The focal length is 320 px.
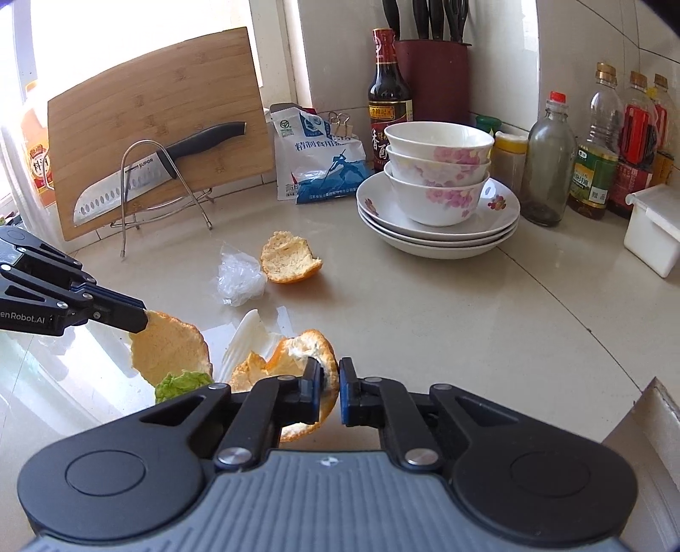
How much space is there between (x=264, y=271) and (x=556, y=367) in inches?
10.66

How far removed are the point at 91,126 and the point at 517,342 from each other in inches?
23.23

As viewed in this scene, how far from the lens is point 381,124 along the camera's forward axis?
0.41m

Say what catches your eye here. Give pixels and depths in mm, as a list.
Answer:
- knife [162,170]: 369 mm
- cutting board [149,106]: 343 mm

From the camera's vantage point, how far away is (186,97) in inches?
13.97

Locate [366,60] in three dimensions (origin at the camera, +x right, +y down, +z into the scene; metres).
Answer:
(0.062, -0.398, 0.433)

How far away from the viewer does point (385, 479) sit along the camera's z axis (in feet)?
0.16

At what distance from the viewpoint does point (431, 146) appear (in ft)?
0.78

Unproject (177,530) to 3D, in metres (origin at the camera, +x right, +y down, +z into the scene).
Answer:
(-0.024, 0.037, 0.034)

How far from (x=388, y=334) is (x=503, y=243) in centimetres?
19.0

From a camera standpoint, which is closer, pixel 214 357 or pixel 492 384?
pixel 492 384

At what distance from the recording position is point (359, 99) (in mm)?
478

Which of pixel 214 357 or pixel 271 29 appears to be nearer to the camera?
pixel 214 357

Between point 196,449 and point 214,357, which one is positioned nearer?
point 196,449

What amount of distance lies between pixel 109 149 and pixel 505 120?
58.6 centimetres

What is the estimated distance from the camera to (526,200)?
33.9 centimetres

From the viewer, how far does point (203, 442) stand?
0.07m

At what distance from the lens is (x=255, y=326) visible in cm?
21.8
